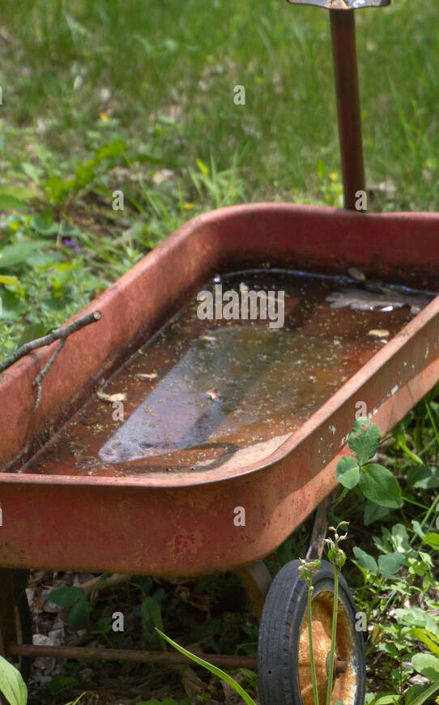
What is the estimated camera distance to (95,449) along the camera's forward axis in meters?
2.70

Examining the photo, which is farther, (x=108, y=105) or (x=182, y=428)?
(x=108, y=105)

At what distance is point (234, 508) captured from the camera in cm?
210

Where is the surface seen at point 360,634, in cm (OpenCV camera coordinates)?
(30, 60, 242)

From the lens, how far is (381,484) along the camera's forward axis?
2.44 meters

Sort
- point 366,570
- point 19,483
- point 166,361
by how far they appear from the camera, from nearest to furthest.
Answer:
point 19,483 → point 366,570 → point 166,361

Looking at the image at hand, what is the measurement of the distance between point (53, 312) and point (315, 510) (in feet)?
3.78

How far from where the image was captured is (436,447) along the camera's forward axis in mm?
3149

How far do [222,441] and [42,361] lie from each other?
466 millimetres

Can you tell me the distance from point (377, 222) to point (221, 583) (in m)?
1.15

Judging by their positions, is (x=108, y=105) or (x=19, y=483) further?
(x=108, y=105)

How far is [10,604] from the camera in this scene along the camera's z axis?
2503mm

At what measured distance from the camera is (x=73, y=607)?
276cm

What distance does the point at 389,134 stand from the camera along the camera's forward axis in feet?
15.3

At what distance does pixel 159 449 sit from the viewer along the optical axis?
269 cm

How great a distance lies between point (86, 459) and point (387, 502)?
2.34 ft

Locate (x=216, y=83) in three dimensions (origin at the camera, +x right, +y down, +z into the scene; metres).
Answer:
(-0.01, -1.22, 5.09)

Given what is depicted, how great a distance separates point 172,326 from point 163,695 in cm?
106

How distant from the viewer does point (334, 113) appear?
501 cm

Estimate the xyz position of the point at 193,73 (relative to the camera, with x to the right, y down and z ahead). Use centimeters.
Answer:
(-12, -128, 519)

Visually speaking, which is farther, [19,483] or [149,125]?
[149,125]

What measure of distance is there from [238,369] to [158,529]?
1.00 m

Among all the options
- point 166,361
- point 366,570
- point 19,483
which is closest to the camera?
point 19,483
